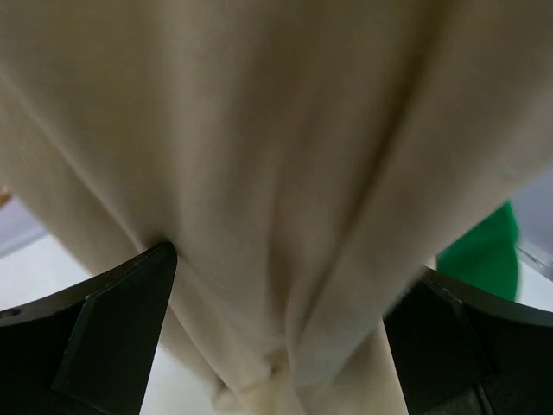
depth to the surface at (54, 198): 12.5 cm
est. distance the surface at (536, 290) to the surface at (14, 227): 90.4 cm
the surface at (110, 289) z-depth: 9.4 cm
